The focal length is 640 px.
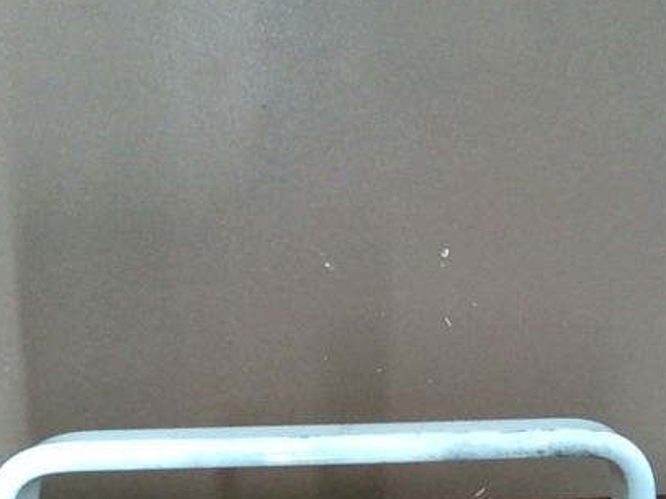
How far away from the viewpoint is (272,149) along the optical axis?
298 millimetres

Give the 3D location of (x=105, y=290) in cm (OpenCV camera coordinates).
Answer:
(-10.4, 1.9, 30.5)

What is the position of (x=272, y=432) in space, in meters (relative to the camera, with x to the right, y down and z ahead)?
(-0.017, 0.051, 0.175)

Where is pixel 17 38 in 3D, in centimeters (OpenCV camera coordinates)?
(-13.7, -9.2, 30.2)

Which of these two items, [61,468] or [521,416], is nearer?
[61,468]

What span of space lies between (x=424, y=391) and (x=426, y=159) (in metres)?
0.110

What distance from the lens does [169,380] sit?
1.000ft

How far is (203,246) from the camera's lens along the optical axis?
30.1 centimetres

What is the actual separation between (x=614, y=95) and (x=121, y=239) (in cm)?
23.7

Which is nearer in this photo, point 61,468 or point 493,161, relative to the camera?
point 61,468

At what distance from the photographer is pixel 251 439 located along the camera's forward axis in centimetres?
17.3

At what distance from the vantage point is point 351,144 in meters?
0.296

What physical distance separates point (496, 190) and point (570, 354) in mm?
87

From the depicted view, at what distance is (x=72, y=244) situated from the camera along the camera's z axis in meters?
0.305

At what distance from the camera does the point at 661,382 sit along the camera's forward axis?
29.2cm

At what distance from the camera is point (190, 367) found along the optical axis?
0.304 metres

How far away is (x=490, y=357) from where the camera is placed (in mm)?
296

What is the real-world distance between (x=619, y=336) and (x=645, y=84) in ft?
0.392

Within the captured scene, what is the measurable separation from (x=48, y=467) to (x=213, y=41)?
196mm

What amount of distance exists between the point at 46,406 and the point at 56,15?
17.7 cm
